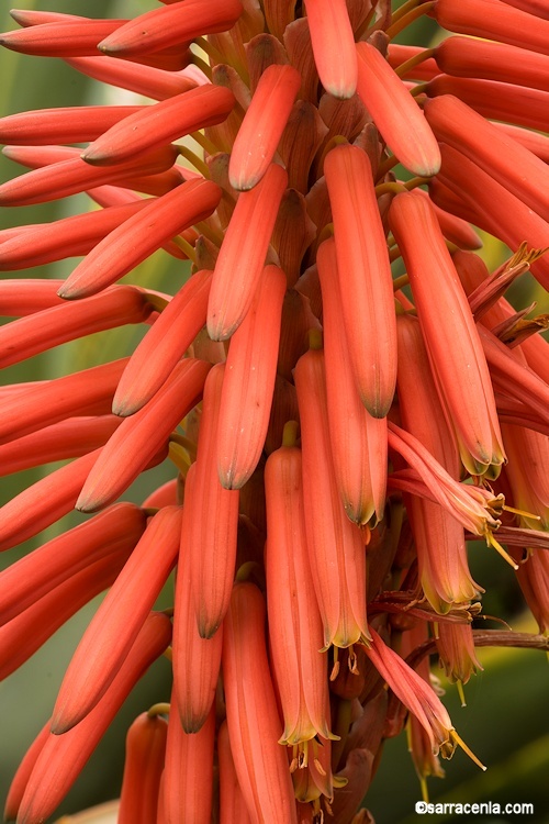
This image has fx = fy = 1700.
Query: Quick question, how long is the tapered flower tube seen at (x=294, y=603)? In inches, please. Leave out the unit.
Result: 1.5
Query: Give your best guess for how wide the tapered flower tube seen at (x=294, y=603) is. In inches, please. Leave out the unit.
Result: 0.2
Query: what is distance of the tapered flower tube seen at (x=294, y=603) to the camera
In inches, please. Leave out the unit.
Result: 7.7
